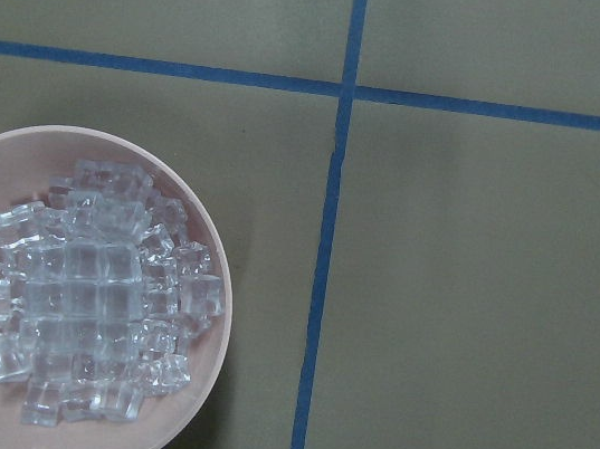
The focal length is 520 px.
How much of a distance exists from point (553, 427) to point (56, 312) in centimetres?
35.8

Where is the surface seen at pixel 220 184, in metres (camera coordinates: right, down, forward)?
(-0.059, -0.029, 0.383)

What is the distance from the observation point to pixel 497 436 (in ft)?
1.250

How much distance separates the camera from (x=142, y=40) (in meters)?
0.384

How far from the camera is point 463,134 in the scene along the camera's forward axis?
0.384 metres

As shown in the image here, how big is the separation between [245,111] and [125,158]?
0.352 feet

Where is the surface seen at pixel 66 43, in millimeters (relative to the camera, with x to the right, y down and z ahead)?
(-174, -136, 384)

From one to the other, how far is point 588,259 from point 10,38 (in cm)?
45.8

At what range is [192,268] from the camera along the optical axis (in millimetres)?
337

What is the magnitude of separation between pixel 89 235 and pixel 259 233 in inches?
4.68

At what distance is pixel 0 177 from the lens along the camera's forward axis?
316 millimetres

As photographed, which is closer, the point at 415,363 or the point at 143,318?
the point at 143,318

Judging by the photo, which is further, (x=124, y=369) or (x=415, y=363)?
(x=415, y=363)

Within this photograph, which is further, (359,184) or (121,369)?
(359,184)

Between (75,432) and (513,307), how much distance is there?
0.315 m

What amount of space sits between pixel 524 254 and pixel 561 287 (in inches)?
1.43

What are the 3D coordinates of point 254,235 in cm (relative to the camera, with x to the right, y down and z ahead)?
(-3.4, 0.8, 38.2)

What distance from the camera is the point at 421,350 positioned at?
15.03 inches

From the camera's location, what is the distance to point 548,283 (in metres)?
0.383

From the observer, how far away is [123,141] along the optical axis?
285mm

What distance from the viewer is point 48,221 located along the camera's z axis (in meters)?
0.330
